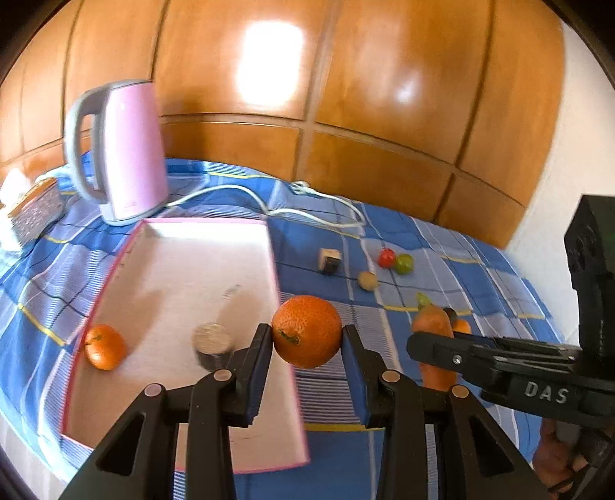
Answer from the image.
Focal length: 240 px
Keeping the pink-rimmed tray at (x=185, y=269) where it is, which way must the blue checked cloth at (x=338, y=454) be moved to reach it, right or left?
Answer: left
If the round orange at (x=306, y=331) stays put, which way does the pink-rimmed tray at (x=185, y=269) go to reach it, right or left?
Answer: right
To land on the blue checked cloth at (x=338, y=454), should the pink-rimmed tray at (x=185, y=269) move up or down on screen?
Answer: down
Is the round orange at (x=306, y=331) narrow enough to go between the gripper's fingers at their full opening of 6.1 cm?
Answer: yes
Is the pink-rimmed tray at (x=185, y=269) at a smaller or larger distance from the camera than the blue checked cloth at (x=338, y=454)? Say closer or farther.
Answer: farther
